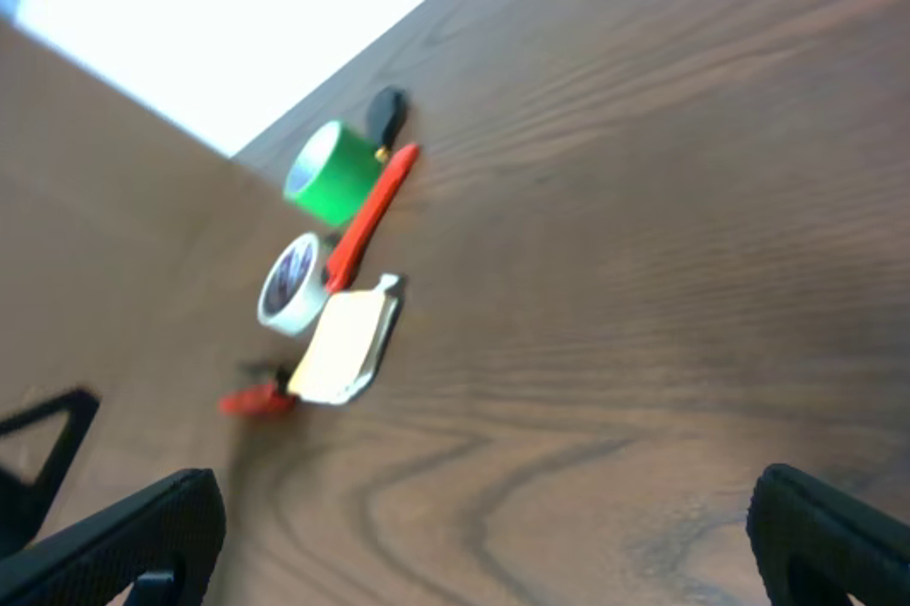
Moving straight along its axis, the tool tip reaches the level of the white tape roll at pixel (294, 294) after 0.394 meters.
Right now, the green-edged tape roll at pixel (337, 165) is 0.438 meters from the gripper tips.
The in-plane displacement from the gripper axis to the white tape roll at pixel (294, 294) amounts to 0.174 meters left and 0.129 meters down.
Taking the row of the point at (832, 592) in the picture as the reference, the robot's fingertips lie above it.
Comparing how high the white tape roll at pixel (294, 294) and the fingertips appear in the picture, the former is higher.
